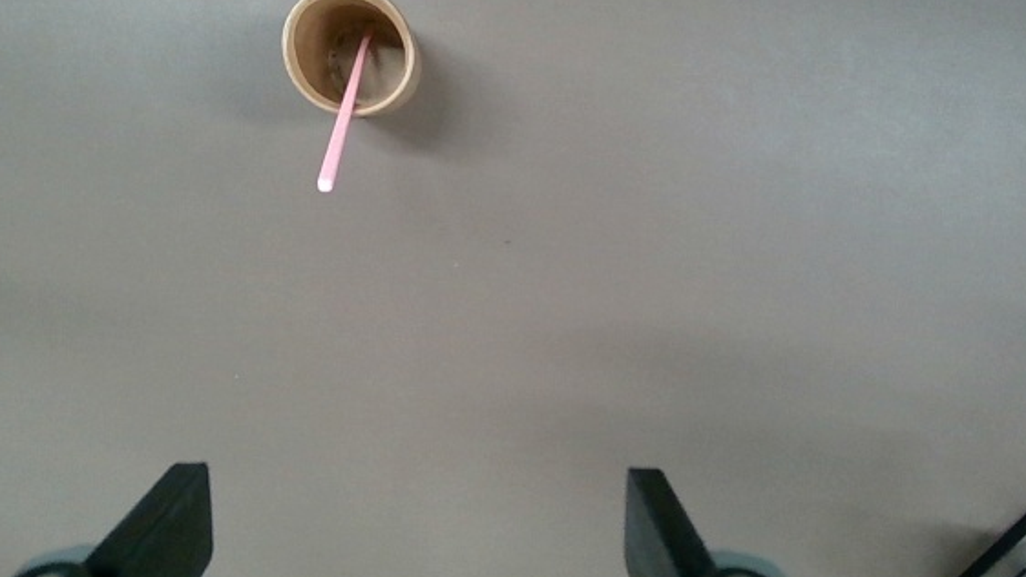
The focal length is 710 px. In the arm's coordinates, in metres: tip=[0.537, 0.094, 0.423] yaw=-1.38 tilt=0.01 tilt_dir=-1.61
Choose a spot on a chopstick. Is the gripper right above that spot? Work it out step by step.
Chopstick: pixel (344, 126)
Going straight down, the gripper lands at: (446, 238)
Error right in the image ≈ -0.058 m
Error up in the image ≈ 0.090 m
Image right, in the arm's axes = (cos(yaw), sin(yaw)) = (cos(-1.38), sin(-1.38)) = (0.190, -0.982)
Image up, in the arm's axes = (-sin(yaw), cos(yaw)) = (0.982, 0.190)
Move = error right · image right + error up · image up = -0.058 · (0.190, -0.982) + 0.090 · (0.982, 0.190) = (0.077, 0.074) m
Goal = tip + move = (0.537, 0.094) + (0.077, 0.074) = (0.614, 0.168) m
Distance to move = √(0.077² + 0.074²) = 0.107 m
Lined up (within 0.02 m)? 0.107 ≥ 0.02, so no
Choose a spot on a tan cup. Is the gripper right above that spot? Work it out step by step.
Tan cup: pixel (347, 50)
Going straight down, the gripper lands at: (446, 238)
Error right in the image ≈ -0.073 m
Error up in the image ≈ 0.151 m
Image right, in the arm's axes = (cos(yaw), sin(yaw)) = (cos(-1.38), sin(-1.38)) = (0.190, -0.982)
Image up, in the arm's axes = (-sin(yaw), cos(yaw)) = (0.982, 0.190)
Move = error right · image right + error up · image up = -0.073 · (0.190, -0.982) + 0.151 · (0.982, 0.190) = (0.134, 0.100) m
Goal = tip + move = (0.537, 0.094) + (0.134, 0.100) = (0.671, 0.194) m
Distance to move = √(0.134² + 0.100²) = 0.167 m
Lined up (within 0.02 m)? 0.167 ≥ 0.02, so no
